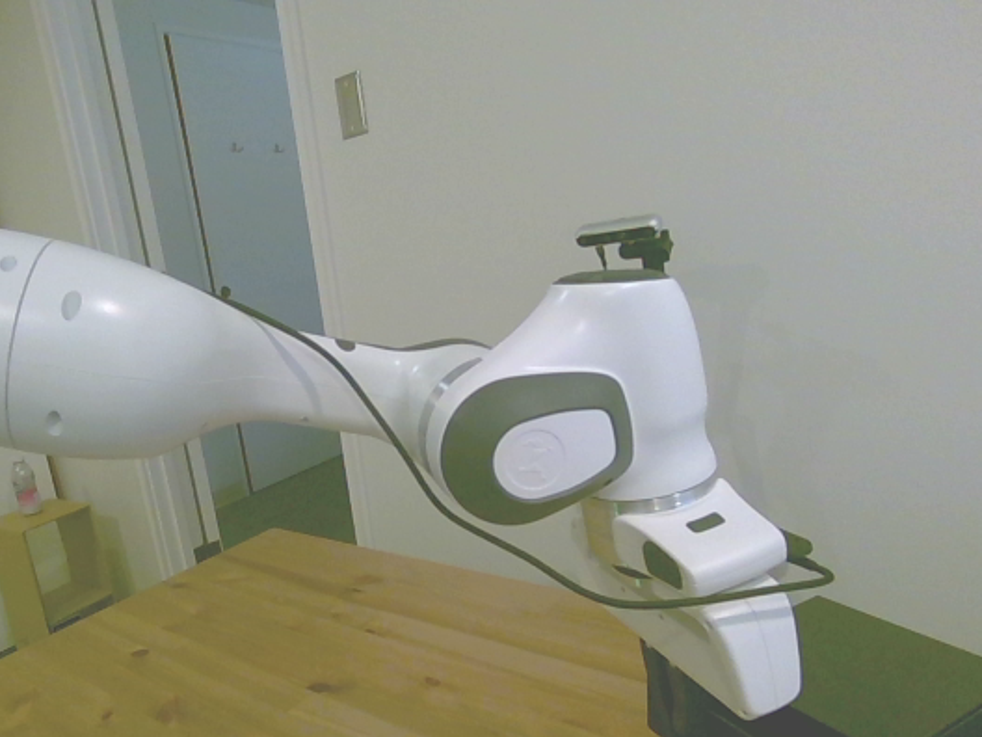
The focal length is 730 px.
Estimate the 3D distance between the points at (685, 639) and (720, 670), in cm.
3.1
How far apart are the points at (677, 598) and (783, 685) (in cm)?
7.0
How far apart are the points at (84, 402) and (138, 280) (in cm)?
6.5
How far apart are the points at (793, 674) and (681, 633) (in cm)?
6.4
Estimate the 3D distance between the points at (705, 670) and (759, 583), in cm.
6.7
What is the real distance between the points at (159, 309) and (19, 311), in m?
0.061
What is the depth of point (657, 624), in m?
0.476
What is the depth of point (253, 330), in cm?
44.3
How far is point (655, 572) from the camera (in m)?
0.423
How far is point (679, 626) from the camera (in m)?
0.449
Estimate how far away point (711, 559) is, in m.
0.396
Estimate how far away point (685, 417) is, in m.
0.416
